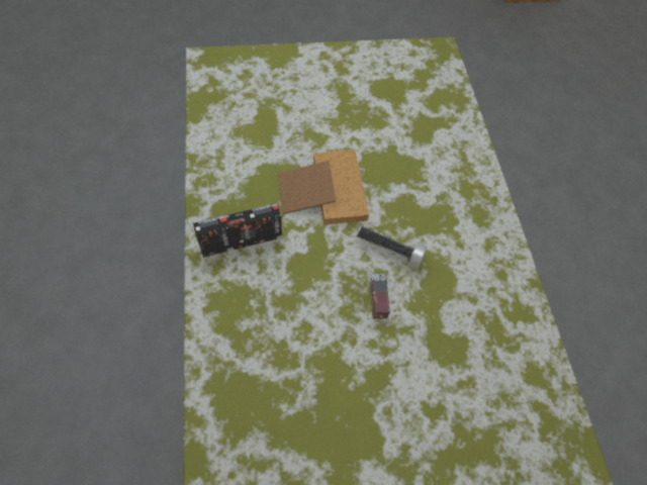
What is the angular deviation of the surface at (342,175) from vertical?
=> ~90 degrees.
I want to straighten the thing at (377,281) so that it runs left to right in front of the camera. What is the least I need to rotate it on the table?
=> ~88 degrees.
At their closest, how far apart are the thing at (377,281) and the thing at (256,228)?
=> ~14.2 centimeters.
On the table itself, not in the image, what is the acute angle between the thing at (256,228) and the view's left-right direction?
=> ~18 degrees.
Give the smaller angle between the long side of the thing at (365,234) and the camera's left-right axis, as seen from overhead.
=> ~25 degrees.
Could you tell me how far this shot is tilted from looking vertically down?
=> ~28 degrees.
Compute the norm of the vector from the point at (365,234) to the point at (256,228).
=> ~15.5 centimeters.
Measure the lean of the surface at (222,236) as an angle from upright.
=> ~0 degrees.
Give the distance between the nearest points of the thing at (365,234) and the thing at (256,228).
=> ~10.7 centimeters.
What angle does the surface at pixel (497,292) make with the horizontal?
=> ~0 degrees.
